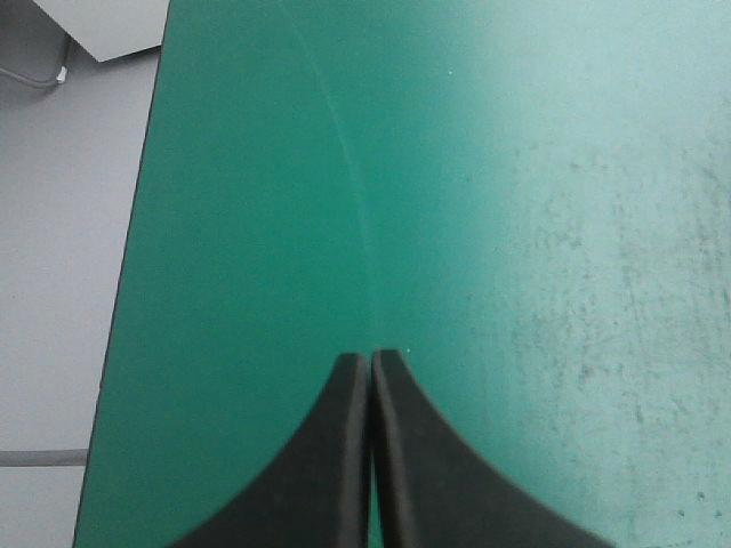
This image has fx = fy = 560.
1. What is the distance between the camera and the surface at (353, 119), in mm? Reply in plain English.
The distance between the lens and the surface at (353, 119) is 421 mm.
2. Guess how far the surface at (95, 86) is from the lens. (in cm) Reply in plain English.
The camera is separated from the surface at (95, 86) by 166.0 cm.
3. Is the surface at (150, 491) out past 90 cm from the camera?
No.
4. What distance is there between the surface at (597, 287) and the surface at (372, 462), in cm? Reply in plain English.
The vector from the surface at (597, 287) to the surface at (372, 462) has a length of 26.3 cm.
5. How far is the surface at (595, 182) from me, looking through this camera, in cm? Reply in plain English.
The camera sees the surface at (595, 182) at a depth of 35.6 cm.
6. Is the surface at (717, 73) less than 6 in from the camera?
No.
